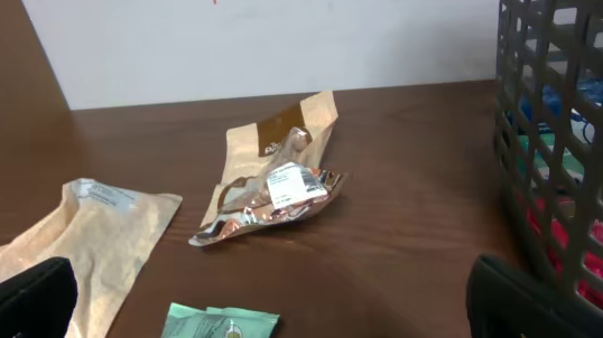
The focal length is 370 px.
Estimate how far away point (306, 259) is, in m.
0.319
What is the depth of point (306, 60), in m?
0.598
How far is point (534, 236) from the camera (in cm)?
25.0
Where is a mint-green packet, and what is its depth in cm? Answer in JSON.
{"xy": [216, 329], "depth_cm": 23.3}
